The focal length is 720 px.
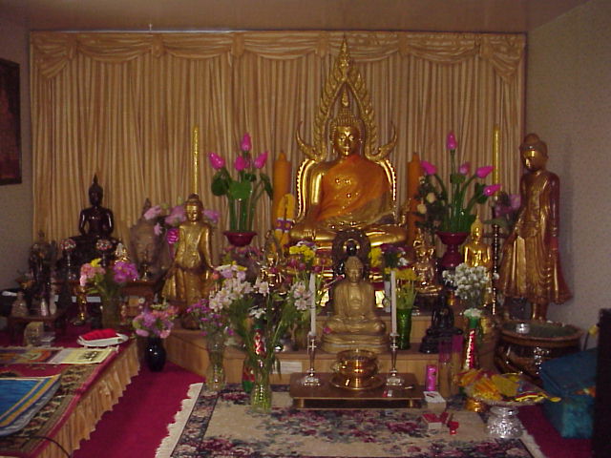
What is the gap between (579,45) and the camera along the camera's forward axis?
18.5ft

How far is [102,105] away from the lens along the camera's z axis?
703 centimetres

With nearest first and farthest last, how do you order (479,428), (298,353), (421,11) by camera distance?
(479,428), (298,353), (421,11)

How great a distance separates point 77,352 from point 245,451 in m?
1.22

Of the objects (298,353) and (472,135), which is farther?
(472,135)

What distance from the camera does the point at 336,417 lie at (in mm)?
4082

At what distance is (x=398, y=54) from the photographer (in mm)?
6980

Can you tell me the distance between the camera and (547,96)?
20.9ft

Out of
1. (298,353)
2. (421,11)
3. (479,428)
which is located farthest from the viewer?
(421,11)

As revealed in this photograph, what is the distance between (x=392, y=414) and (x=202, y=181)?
365 cm

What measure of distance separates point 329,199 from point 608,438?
12.4 ft

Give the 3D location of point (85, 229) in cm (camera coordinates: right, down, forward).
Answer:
(-210, 0, 693)

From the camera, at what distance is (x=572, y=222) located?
566 cm

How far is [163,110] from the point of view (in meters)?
7.05

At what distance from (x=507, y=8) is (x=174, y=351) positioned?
3.79 meters

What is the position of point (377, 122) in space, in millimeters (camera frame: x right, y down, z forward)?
(705, -1041, 7086)

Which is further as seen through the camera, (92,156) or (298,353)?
(92,156)

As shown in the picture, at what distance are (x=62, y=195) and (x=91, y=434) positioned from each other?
12.4ft

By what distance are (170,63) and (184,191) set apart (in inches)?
48.9

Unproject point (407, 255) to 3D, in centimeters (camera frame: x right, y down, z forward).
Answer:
(86, 22, 609)

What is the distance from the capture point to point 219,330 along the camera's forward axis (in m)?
4.41

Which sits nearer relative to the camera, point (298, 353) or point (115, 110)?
point (298, 353)

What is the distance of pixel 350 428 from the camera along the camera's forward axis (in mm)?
3912
